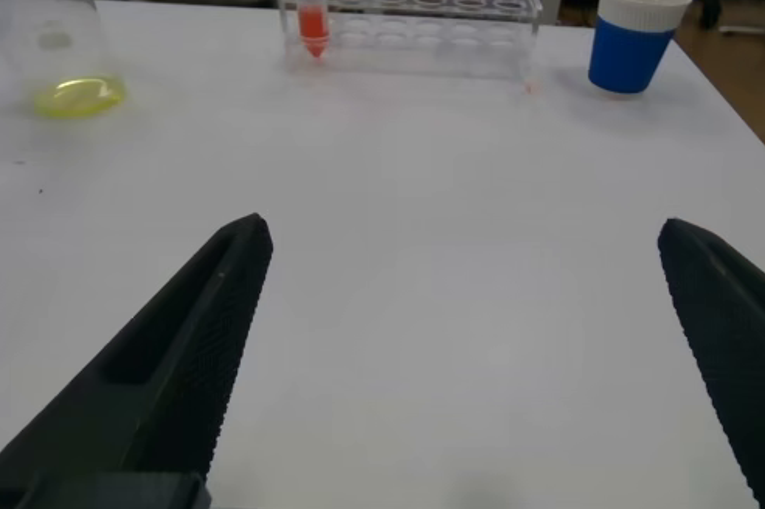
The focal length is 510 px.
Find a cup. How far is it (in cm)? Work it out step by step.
Pixel: (643, 3)
Edges: (594, 30), (670, 41)
Size in the image = √((670 − 594)² + (41 − 30)²) = 77 px
True size ≈ 6.6 cm
Distance from the camera = focal length × true size / size in the image = 510 × 6.6 / 77 = 43.7 cm
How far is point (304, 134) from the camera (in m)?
0.42
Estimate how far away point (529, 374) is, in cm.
26.2
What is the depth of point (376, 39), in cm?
47.8
